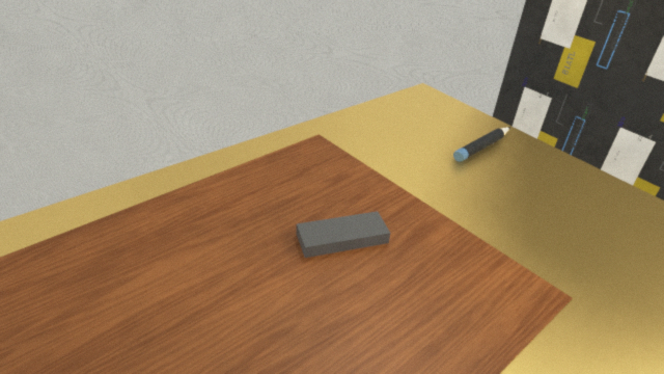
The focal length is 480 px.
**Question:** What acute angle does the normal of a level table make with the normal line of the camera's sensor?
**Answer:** 54 degrees.

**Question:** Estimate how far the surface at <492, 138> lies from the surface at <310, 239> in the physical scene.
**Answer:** 10.0 inches.

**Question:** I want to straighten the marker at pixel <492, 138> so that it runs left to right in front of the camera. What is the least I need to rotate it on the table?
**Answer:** 42 degrees.

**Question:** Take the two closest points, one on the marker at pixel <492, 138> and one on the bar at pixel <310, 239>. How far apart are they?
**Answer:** 5.3 inches.

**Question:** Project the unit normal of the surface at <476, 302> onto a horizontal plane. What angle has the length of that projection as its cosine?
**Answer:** 90 degrees.

